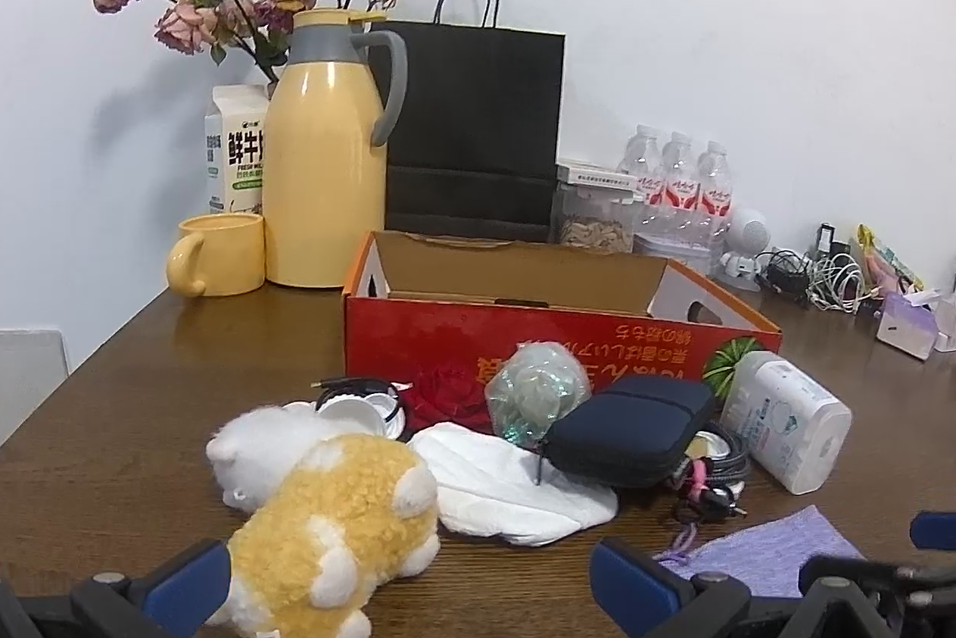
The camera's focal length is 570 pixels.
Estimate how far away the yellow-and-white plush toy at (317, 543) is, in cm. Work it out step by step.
Physical span ~ 5.2 cm
Edges: (266, 501), (374, 589)
Span in the image = sqrt((374 - 266)**2 + (589 - 501)**2) = 139 px
Distance = focal length * physical span / span in the image = 570 * 5.2 / 139 = 21.3 cm
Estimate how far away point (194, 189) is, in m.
0.794
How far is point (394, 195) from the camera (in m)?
0.703
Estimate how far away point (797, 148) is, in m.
0.746
